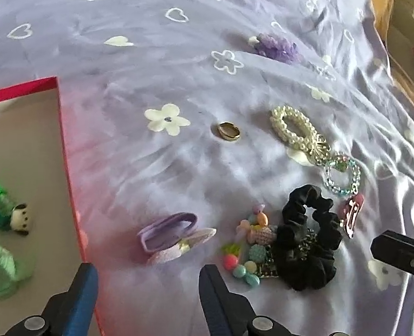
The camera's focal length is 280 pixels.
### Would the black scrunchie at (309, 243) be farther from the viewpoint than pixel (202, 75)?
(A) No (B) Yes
A

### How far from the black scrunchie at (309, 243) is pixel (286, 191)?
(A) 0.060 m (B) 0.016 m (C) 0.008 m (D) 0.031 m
A

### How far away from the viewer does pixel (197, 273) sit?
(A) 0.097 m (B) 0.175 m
B

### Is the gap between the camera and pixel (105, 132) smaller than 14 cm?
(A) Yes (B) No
B

